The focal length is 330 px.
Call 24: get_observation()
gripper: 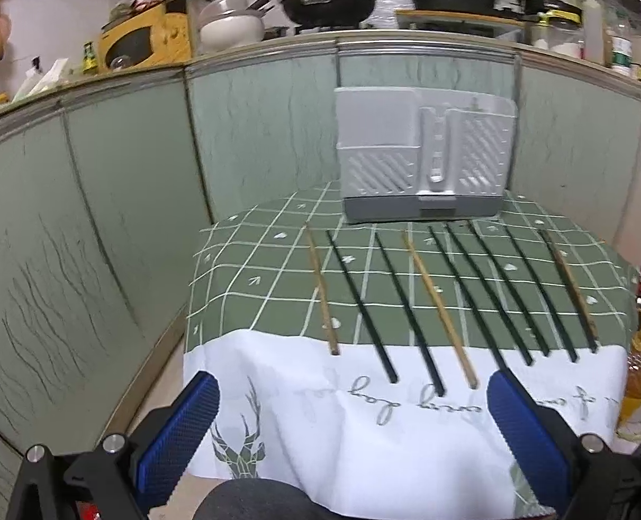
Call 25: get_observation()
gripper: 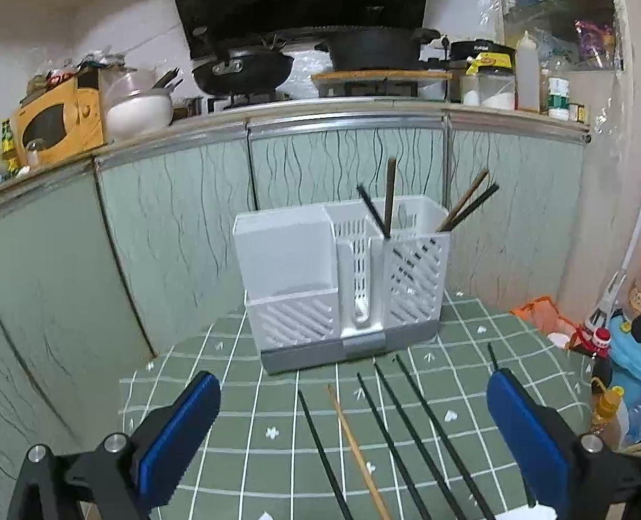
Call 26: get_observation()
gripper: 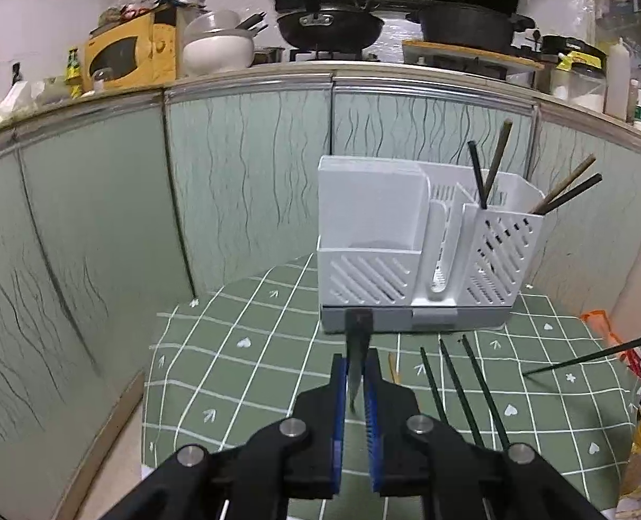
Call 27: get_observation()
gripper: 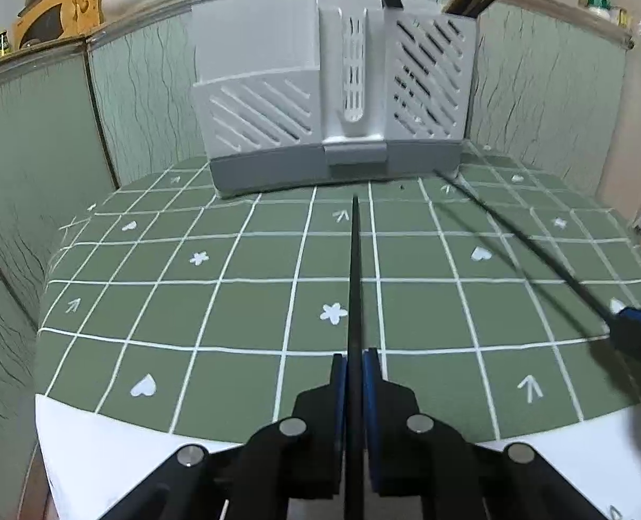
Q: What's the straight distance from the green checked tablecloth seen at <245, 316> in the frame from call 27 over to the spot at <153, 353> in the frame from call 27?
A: ~57 millimetres
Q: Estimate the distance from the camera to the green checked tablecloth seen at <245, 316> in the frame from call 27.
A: About 174 millimetres.
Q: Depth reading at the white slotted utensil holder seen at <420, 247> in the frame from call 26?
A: 311 millimetres from the camera.
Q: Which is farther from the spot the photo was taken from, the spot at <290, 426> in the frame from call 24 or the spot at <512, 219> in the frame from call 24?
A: The spot at <512, 219> in the frame from call 24, it's more distant.
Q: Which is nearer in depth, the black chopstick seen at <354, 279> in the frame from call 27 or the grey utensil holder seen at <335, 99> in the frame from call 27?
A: It's the black chopstick.
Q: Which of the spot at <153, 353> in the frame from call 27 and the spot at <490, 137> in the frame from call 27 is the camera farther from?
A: Looks like the spot at <490, 137> in the frame from call 27.
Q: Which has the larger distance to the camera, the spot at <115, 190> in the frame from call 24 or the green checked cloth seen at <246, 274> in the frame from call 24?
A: The spot at <115, 190> in the frame from call 24 is the more distant one.
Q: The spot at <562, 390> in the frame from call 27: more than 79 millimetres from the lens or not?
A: yes
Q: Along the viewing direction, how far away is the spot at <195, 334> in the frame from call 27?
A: Roughly 166 millimetres from the viewpoint.
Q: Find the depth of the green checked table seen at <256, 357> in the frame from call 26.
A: The green checked table seen at <256, 357> in the frame from call 26 sits about 335 millimetres away.
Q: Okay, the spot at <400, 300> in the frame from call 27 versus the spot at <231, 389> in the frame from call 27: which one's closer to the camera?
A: The spot at <231, 389> in the frame from call 27 is the nearer one.
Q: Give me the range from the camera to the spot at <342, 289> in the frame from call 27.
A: It's about 183 millimetres away.
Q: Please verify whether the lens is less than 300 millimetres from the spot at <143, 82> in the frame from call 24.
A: no
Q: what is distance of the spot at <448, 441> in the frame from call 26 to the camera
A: It's roughly 65 millimetres from the lens.
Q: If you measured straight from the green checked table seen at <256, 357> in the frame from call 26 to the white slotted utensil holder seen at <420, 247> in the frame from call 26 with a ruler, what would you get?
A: Approximately 206 millimetres.
